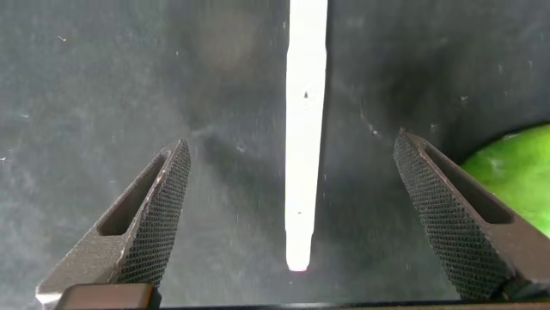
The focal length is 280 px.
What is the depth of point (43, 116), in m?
0.138
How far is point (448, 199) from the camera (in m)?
0.084
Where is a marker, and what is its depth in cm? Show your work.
Pixel: (304, 129)
Edges: (285, 135), (321, 135)
Span in pixels = 321 - 285 = 36 px
Real span ≈ 1.7 cm
Distance = focal length × real span / span in pixels = 280 × 1.7 / 36 = 13.2 cm
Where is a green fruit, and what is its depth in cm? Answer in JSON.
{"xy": [516, 172], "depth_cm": 10.3}
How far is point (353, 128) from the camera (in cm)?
13.4
